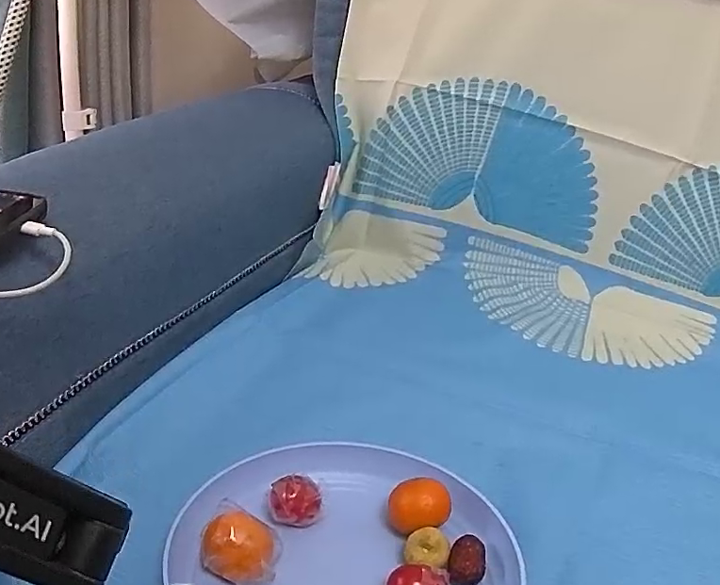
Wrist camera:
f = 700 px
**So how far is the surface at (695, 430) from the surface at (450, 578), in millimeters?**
272 mm

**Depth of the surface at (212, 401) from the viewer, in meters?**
0.514 m

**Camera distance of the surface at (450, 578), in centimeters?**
36.6 cm

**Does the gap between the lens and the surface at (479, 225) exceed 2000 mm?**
no

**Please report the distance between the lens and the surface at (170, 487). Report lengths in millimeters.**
428 mm

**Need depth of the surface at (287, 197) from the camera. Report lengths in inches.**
27.8 in

